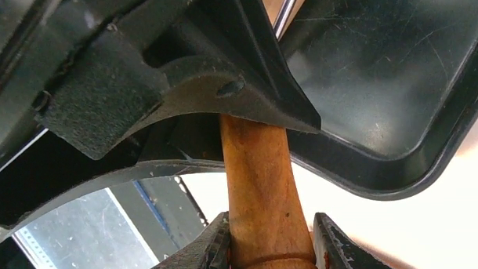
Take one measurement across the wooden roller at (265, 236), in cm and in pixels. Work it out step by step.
Real size ~ 2.5 cm
Opposite edges: (232, 240), (308, 233)
Size in pixels = sqrt((308 - 232)**2 + (240 - 233)**2) = 76 px
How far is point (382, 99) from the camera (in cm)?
19.0
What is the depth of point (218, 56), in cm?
9.5
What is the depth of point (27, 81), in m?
0.052
